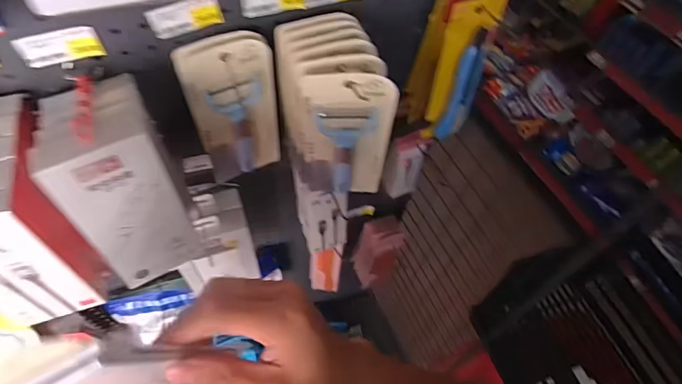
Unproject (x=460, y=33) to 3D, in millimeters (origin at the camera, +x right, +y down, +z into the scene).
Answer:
(132, -176, 465)

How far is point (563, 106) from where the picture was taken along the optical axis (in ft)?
5.444

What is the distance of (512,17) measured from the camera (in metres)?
1.973

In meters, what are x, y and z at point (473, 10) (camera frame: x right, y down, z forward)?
(0.141, -0.194, 0.447)

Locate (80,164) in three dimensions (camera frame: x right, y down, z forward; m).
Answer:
(-0.193, -0.021, 0.304)

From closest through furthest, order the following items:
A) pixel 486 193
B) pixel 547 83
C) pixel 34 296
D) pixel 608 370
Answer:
pixel 34 296 → pixel 486 193 → pixel 608 370 → pixel 547 83

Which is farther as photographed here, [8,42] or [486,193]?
[486,193]

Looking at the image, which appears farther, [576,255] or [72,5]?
[576,255]

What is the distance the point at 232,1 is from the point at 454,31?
0.789ft

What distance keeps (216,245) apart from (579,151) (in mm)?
1565

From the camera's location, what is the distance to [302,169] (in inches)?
20.23

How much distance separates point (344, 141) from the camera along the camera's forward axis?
1.420 feet

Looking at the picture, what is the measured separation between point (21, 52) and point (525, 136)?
1.903 m

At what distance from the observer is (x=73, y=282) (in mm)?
400

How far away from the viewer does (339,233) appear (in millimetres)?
723

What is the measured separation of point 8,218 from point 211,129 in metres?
0.200

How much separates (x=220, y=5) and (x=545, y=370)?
85.1 cm

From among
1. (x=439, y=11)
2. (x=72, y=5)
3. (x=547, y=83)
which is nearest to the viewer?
(x=72, y=5)

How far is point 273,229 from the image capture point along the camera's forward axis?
0.795 meters

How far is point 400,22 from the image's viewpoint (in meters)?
0.486

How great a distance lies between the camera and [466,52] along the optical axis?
0.486m

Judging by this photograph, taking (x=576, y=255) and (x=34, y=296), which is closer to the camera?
(x=34, y=296)

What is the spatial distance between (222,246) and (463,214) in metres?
0.407
